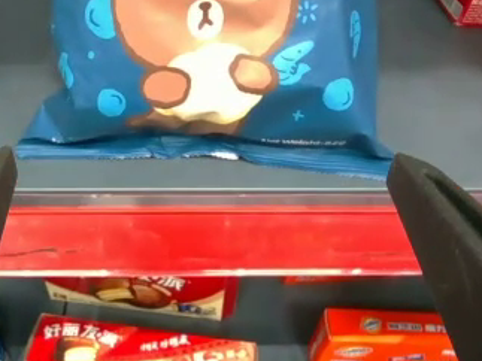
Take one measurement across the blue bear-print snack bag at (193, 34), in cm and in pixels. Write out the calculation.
Actual size ~ 14.6 cm
Endpoints: (53, 27), (376, 45)
Apparent size = sqrt((376 - 53)**2 + (45 - 27)**2) = 324 px
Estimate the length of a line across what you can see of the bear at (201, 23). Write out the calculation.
Actual size ~ 7.2 cm
Endpoints: (117, 23), (293, 23)
Apparent size = 293 - 117 = 176 px
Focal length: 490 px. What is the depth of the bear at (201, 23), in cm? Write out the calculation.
Distance = focal length * actual size / apparent size = 490 * 7.2 / 176 = 20.0 cm
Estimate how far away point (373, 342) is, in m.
0.485
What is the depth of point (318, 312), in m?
0.587
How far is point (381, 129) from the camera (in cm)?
26.6
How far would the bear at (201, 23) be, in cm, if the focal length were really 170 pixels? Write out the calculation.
Distance = focal length * actual size / apparent size = 170 * 7.2 / 176 = 7.0 cm
